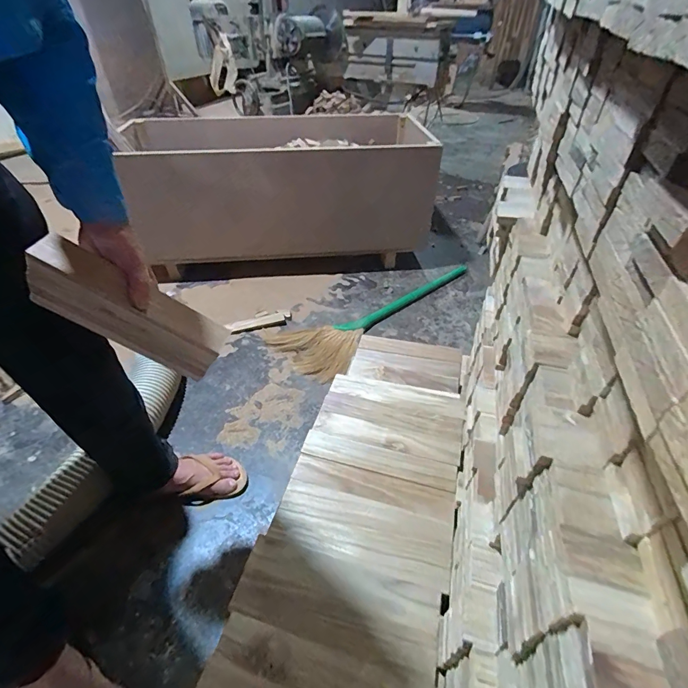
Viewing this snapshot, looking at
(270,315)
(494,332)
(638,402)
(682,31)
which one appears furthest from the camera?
(270,315)

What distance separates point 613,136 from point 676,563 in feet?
0.753

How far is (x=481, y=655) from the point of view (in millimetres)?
336

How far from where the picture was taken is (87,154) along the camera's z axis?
0.464 meters

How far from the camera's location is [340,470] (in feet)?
1.928

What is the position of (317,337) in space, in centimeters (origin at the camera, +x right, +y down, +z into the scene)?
(-9.6, -2.4, 133.6)

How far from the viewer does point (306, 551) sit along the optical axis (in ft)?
1.649

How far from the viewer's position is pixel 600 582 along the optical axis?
0.634 ft

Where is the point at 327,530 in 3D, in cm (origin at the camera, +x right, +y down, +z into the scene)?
(-2.3, 26.0, 52.1)

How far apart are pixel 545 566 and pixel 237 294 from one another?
165.3 centimetres

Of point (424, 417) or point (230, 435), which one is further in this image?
point (230, 435)

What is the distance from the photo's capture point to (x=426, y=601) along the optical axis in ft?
1.497

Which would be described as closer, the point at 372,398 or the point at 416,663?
the point at 416,663

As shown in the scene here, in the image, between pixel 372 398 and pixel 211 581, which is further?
pixel 211 581

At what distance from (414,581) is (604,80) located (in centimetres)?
53.6

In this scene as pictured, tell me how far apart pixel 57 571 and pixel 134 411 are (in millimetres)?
349

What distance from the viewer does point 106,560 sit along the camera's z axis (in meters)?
0.784

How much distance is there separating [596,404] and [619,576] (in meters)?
0.110

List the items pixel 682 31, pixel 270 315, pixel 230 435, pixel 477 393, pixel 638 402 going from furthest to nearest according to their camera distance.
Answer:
pixel 270 315 > pixel 230 435 > pixel 477 393 > pixel 638 402 > pixel 682 31

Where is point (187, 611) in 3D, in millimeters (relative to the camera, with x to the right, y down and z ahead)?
(-312, 532, 743)

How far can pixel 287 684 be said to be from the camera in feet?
1.314

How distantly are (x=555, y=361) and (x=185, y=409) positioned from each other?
105.8 cm

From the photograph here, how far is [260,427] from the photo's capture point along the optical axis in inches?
42.59
